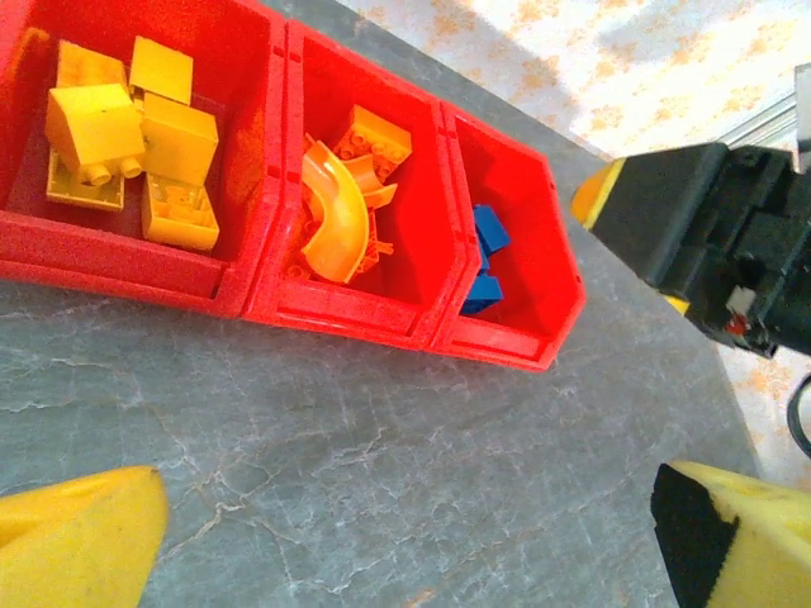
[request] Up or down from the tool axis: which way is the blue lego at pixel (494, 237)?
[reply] Down
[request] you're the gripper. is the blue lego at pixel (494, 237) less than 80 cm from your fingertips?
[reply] Yes
